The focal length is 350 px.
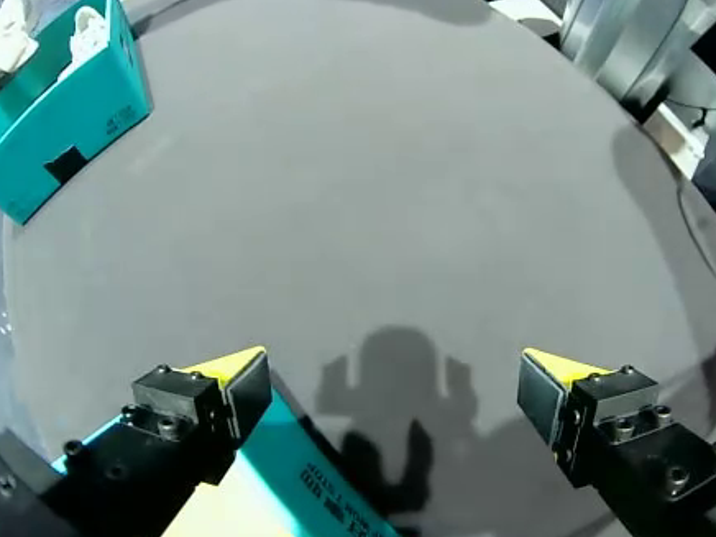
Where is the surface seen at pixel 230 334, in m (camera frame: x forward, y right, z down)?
(0.313, -0.122, 0.064)

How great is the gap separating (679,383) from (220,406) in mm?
457

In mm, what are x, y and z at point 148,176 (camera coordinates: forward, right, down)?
(373, -270, -106)

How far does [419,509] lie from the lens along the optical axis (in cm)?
25.6

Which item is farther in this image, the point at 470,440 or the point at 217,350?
the point at 217,350

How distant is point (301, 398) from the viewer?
29.3 centimetres

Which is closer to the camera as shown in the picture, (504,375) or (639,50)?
(504,375)

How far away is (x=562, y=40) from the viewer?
68.0 cm

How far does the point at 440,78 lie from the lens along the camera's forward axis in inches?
15.89

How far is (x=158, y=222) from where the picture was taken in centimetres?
35.2

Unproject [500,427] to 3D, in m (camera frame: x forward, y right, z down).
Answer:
(0.275, 0.123, 0.150)

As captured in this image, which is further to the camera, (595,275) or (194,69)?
(194,69)

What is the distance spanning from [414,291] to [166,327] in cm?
25.4

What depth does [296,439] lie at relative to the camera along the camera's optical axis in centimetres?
24.4

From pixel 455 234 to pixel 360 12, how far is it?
419 mm

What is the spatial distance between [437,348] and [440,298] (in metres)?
0.048

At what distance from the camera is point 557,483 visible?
9.87 inches

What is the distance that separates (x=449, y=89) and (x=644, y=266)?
1.111 ft

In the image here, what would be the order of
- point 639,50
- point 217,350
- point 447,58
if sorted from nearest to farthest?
point 217,350, point 447,58, point 639,50

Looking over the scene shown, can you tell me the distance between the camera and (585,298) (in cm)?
30.6

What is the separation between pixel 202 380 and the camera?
0.271 ft

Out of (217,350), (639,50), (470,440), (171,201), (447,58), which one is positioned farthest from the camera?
(639,50)

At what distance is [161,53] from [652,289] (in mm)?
825
